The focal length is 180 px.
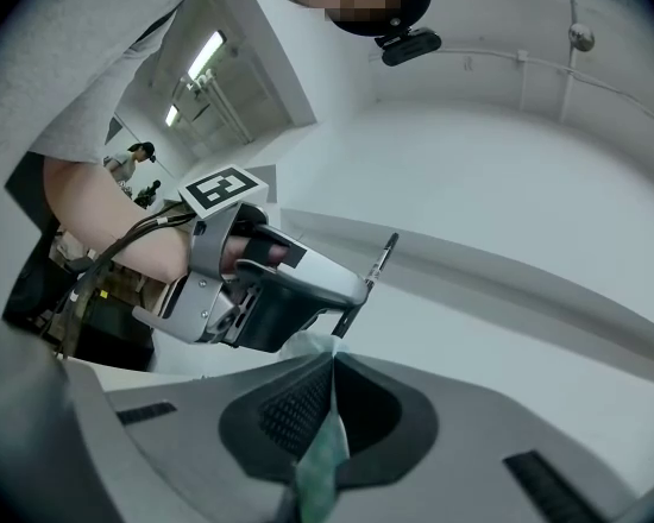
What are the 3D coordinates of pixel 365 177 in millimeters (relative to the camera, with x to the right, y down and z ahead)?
(184, -404, 805)

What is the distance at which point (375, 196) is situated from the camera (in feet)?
2.341

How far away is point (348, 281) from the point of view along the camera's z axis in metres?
0.150

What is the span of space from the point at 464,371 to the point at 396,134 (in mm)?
1227

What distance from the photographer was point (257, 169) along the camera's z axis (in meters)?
0.986

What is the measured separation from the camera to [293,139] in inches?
39.11

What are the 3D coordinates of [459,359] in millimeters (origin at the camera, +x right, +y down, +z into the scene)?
(414, 311, 444)

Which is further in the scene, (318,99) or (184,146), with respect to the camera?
(184,146)

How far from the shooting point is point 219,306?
0.385 feet

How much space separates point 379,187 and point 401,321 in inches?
22.01

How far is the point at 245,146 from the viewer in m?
2.593

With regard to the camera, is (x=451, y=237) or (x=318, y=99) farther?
(x=318, y=99)

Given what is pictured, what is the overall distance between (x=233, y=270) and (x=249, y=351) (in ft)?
2.649

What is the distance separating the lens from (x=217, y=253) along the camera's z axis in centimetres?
11.6

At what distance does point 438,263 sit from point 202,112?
16.932 ft

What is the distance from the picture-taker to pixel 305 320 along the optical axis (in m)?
0.163

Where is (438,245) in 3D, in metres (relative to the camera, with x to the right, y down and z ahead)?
(0.401, -0.058, 0.582)

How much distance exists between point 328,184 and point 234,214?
2.783 feet

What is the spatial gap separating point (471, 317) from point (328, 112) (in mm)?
1528

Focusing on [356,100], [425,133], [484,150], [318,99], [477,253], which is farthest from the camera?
[356,100]

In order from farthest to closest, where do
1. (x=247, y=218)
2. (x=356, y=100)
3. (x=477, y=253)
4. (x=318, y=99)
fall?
(x=356, y=100), (x=318, y=99), (x=477, y=253), (x=247, y=218)

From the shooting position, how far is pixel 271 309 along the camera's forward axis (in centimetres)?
15.1

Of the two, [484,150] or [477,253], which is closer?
[477,253]
